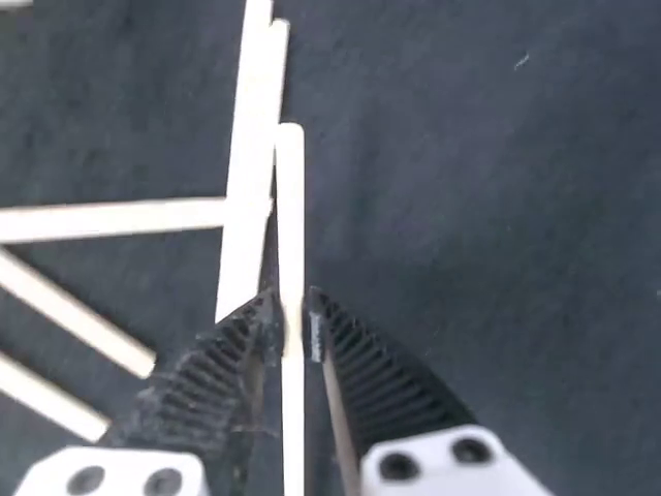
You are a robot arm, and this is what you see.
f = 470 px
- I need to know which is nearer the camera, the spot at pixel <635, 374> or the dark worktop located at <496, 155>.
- The dark worktop located at <496, 155>
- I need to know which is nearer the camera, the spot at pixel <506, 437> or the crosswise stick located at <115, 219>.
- The crosswise stick located at <115, 219>
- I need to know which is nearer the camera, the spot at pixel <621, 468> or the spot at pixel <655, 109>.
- The spot at pixel <655, 109>
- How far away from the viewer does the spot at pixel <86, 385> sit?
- About 5.7 inches
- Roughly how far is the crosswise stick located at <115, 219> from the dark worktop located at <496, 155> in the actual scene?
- About 4.4 inches
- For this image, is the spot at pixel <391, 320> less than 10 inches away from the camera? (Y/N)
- Y
